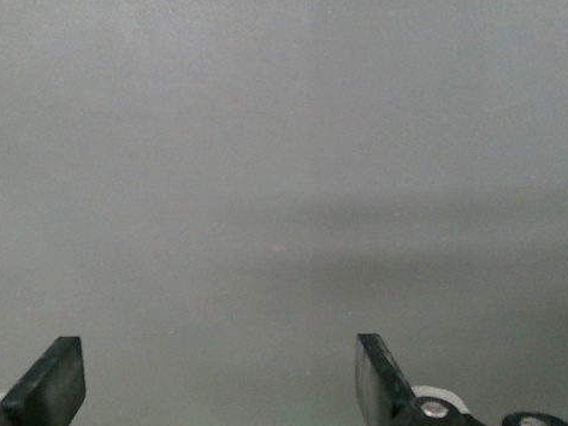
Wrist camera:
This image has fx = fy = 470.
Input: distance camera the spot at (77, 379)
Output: 14.6cm
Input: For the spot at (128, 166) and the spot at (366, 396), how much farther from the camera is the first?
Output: 41.9cm
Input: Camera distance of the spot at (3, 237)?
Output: 57.8cm
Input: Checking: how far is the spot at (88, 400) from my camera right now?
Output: 64.7cm
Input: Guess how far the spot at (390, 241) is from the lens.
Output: 60.5cm
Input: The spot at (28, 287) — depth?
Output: 59.8cm
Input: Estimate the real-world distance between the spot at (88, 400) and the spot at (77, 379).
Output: 58.2cm
